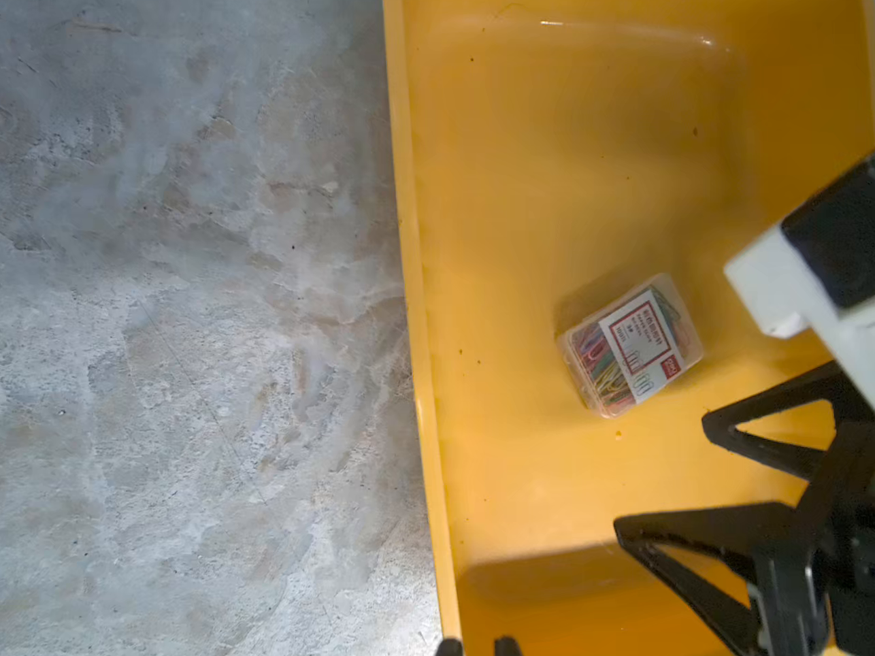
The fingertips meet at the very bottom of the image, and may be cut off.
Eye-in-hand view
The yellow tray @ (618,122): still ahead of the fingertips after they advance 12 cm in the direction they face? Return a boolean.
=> True
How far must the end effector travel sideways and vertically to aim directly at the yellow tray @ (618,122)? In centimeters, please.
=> 8.5 cm right; 10.2 cm up
